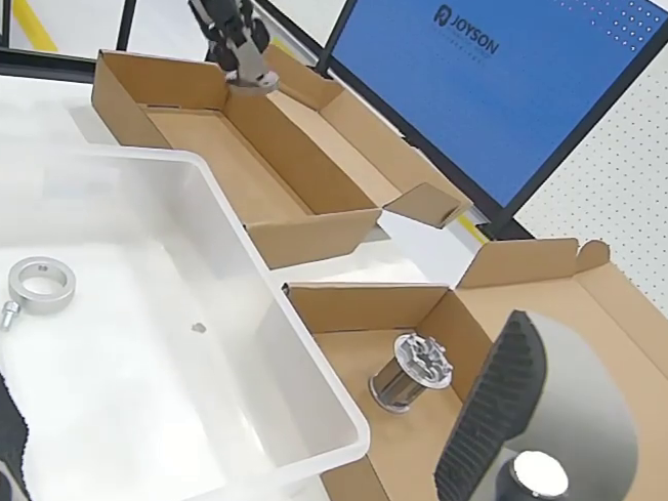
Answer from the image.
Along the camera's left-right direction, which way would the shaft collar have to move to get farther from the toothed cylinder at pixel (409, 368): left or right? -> Left
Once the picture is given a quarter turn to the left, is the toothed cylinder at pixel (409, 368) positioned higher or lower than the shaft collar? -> Higher
